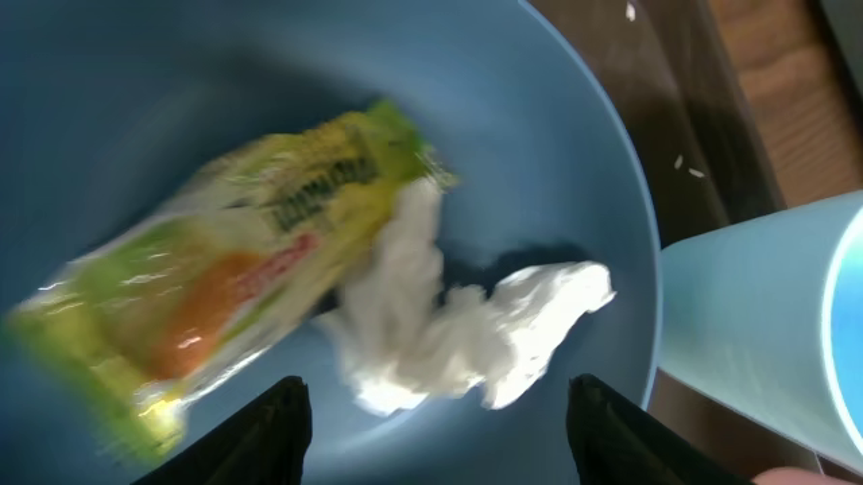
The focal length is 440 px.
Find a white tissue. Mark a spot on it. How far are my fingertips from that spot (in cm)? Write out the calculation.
Where the fingertips would meet: at (430, 398), depth ≈ 9.5 cm
White tissue: at (421, 350), depth ≈ 13.3 cm
Forward = object depth − fingertip depth = 13.3 − 9.5 = 3.8 cm
Right of the fingertips ≈ -0.3 cm
Down from the fingertips ≈ -0.1 cm
Distance = √(forward² + right² + down²) = √(3.8² + (-0.3)² + (-0.1)²) = 3.8 cm
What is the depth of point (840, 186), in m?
0.203
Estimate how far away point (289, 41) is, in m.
0.148
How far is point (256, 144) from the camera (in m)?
0.146
